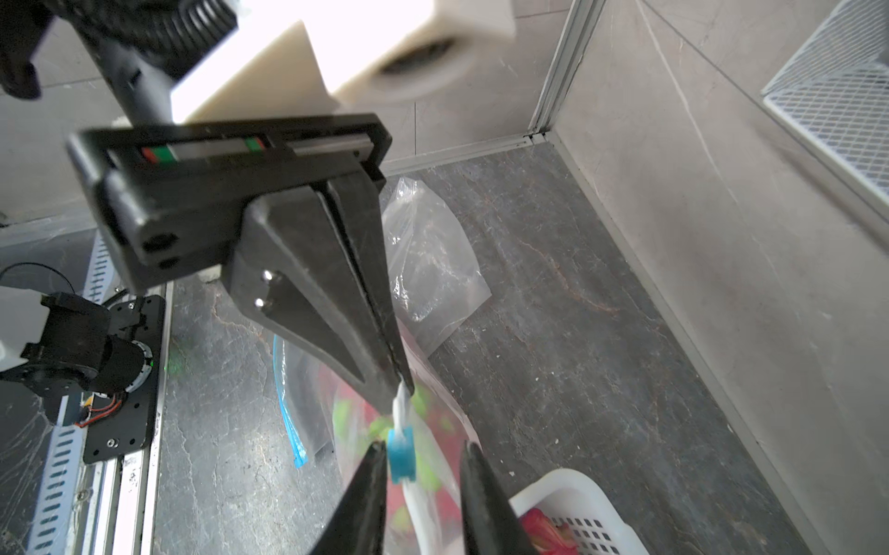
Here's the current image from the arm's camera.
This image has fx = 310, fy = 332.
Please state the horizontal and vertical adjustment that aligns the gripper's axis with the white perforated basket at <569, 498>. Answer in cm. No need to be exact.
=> To center the white perforated basket at <569, 498> on the tool axis, the gripper moves 13 cm to the right and 22 cm down.
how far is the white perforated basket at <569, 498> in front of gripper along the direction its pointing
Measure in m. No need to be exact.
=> Roughly 0.11 m ahead of the tips.
